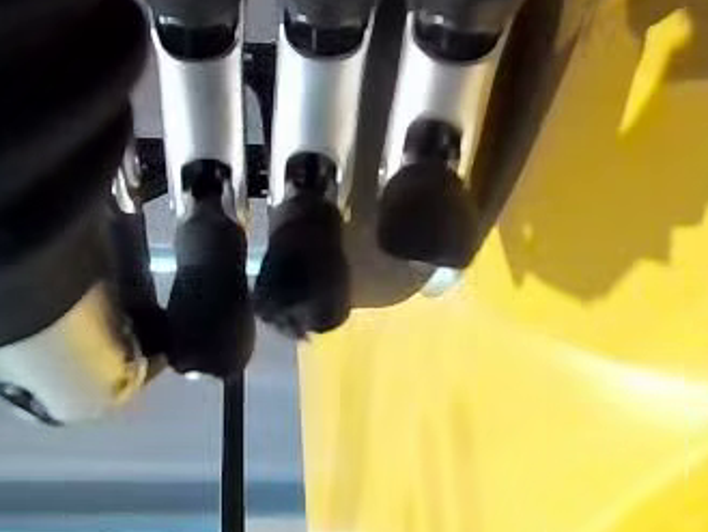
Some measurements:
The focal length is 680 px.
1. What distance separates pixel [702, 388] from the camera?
12.8 centimeters.
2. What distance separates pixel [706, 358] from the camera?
12.7 centimeters.
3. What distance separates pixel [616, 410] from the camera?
14.8 centimeters.
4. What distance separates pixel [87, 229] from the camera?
7.5 centimeters.
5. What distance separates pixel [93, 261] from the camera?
8.1 centimeters.
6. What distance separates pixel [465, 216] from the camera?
12.3 centimeters.
